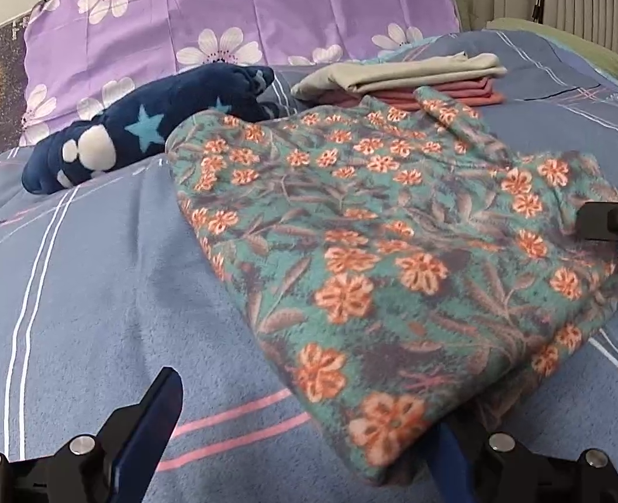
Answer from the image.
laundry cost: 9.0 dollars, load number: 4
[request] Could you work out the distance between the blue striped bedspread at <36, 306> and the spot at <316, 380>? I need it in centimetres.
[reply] 20.4 centimetres
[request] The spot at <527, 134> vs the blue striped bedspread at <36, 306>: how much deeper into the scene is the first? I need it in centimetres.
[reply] 11.7 centimetres
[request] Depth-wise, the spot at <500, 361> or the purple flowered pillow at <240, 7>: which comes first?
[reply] the spot at <500, 361>
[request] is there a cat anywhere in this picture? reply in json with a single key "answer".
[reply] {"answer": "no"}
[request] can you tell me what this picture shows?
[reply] a gripper is at a floral cloth on a blue striped bedspread, with a rolled-up starry cloth, some folded fabric and a purple flowered pillow or cloth behind it.
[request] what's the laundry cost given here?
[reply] the laundry cost is 9.0 dollars.
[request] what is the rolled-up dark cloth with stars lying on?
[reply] it's lying on the blue striped bedspread.
